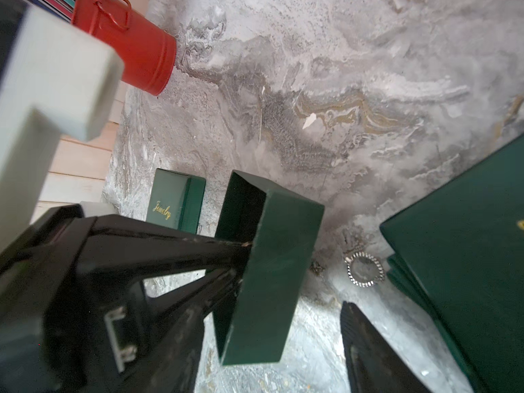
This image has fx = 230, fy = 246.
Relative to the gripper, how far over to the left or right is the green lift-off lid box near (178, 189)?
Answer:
left 10.2 centimetres
